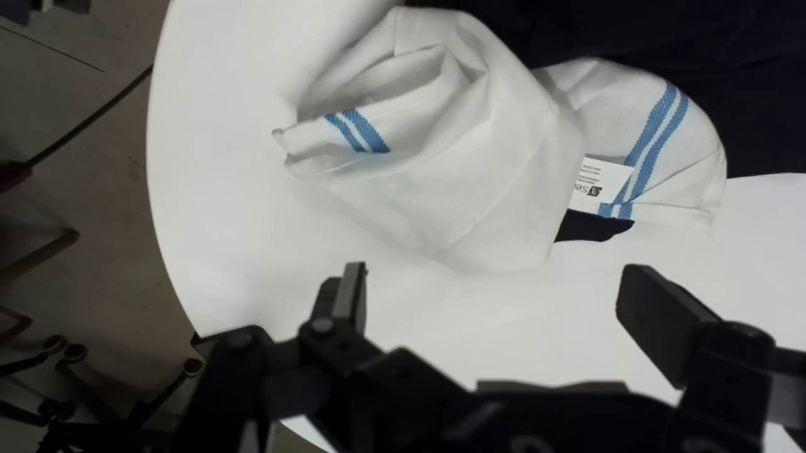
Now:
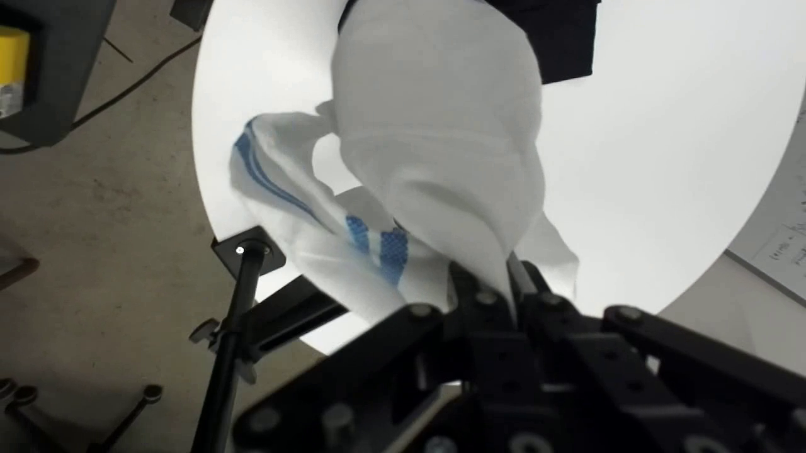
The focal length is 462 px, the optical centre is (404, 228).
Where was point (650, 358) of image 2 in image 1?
on the gripper
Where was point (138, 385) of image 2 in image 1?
[179, 357]
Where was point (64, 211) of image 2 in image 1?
[101, 187]
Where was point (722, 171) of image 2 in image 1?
out of view
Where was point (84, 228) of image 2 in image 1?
[121, 205]
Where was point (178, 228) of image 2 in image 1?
hidden
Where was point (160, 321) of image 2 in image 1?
hidden
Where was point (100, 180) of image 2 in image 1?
[135, 158]
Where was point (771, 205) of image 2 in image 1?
out of view
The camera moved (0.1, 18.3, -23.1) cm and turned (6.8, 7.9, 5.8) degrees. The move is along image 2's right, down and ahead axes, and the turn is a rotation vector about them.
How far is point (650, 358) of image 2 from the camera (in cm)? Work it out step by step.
In image 1: it moves with the camera, so can't triangulate
Depth by eye ≈ 11.3 cm
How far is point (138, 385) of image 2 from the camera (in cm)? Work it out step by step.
In image 1: (179, 357)
Lens distortion: small
With the camera's turn undone = (179, 357) rotated by (-6.8, -7.9, -5.8) degrees = (100, 461)
Parallax in y = 461 - 385 = 76 px
Pixels from centre = 461 - 228 = 233 px
Depth = (focal length · move down - pixels from centre · move ahead) / parallax = (462 · 18.3 - 233 · (-23.1)) / 76 = (8454.6 - (-5382.3)) / 76 = 13836.9 / 76 = 182.1 cm
